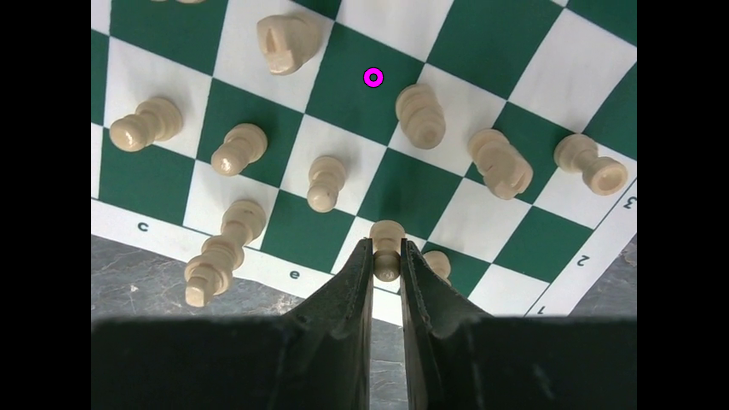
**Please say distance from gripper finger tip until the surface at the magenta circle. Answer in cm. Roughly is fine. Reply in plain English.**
Measured from the fingertips, the surface at the magenta circle is 7 centimeters away.

